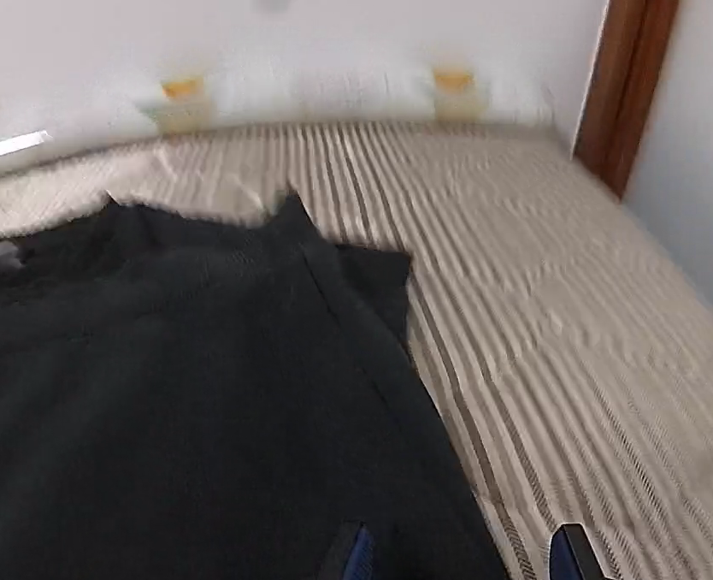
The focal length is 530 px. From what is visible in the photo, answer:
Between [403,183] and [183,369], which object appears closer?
[183,369]

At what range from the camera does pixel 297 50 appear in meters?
0.49

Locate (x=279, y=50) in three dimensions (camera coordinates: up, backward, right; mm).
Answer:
(238, -484, -84)

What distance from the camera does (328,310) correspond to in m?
0.25

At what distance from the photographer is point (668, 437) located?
0.21 m

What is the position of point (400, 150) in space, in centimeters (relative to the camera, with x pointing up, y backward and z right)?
(12.5, -45.8, 3.5)

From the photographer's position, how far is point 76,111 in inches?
18.77

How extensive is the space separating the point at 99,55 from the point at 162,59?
7.1 centimetres

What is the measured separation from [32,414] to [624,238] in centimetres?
38.8

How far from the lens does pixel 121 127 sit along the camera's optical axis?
0.48 m

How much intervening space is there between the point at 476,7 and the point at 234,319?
410 millimetres

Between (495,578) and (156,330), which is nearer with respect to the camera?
(495,578)

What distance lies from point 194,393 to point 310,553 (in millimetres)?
85

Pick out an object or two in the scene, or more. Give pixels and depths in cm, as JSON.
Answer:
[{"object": "striped bed", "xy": [621, 377], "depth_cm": 24.2}, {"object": "black shirt", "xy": [107, 437], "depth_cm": 18.8}]

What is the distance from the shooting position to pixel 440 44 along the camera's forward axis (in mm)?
492

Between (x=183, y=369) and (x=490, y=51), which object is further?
(x=490, y=51)

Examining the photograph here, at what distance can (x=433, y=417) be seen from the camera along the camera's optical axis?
0.660 feet

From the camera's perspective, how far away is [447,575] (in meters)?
0.15
